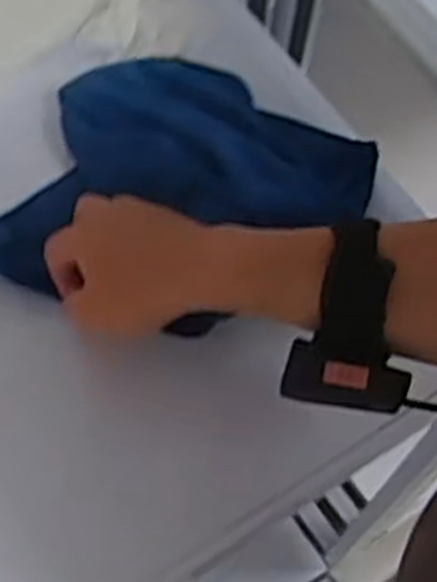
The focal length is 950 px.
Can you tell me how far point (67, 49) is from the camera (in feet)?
2.519

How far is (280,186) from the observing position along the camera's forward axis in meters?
0.668

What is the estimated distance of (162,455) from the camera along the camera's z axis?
0.650m

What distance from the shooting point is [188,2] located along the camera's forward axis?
797mm

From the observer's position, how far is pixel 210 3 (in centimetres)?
81.3

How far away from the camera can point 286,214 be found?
2.160ft

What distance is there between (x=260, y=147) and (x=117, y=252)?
158 millimetres

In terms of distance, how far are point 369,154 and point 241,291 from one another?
0.721 feet

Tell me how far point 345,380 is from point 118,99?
28.0 centimetres

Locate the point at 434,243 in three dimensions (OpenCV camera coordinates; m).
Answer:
(0.117, -0.025, 0.530)

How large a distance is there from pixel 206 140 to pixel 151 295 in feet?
0.483

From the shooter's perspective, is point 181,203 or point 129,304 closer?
point 129,304

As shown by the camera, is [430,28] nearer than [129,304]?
No

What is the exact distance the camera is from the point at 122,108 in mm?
684

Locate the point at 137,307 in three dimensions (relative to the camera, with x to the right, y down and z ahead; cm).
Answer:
(-5.0, 1.0, 58.4)

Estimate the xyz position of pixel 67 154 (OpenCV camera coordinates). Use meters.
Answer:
(-0.113, -0.101, 0.727)

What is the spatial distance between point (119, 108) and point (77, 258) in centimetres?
13.1

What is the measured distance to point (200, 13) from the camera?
2.635 ft

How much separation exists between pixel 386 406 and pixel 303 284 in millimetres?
85

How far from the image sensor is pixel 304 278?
0.559 meters
